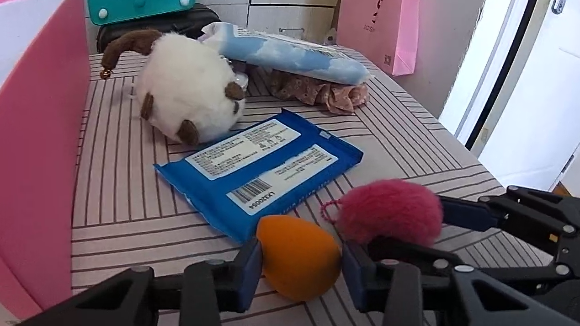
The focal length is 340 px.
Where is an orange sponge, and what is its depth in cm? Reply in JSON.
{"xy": [300, 264], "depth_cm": 14.2}
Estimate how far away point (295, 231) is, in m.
0.15
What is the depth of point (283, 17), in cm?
117.4
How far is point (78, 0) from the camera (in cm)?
22.7
